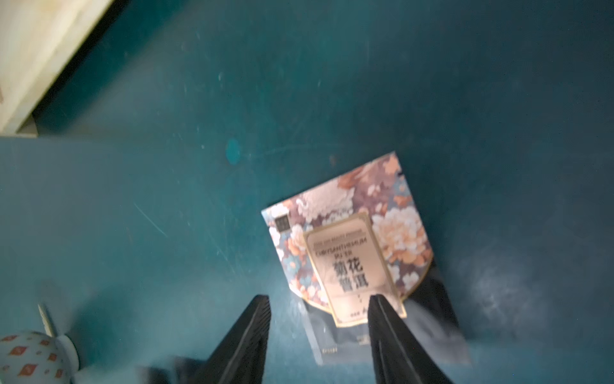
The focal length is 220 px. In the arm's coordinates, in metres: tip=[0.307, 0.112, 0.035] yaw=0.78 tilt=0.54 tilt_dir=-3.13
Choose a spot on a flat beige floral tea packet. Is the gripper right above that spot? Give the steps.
Flat beige floral tea packet: pixel (348, 239)
Spot straight below the gripper: (331, 282)
Offset right in the picture ≈ 0.010 m
Offset up in the picture ≈ 0.024 m
Picture right, in the arm's axes = (cos(yaw), sin(yaw)) = (cos(0.78), sin(0.78)) = (0.711, 0.703)
Picture up, in the arm's axes = (-sin(yaw), cos(yaw)) = (-0.703, 0.711)
Move = offset right × picture right + offset up × picture up = 0.010 × (0.711, 0.703) + 0.024 × (-0.703, 0.711) = (-0.010, 0.024) m
New position = tip + move = (0.307, 0.112) + (-0.010, 0.024) = (0.297, 0.136) m
Distance to move = √((-0.010)² + 0.024²) = 0.026 m
Lined up (within 0.02 m)? 0.026 ≥ 0.02, so no
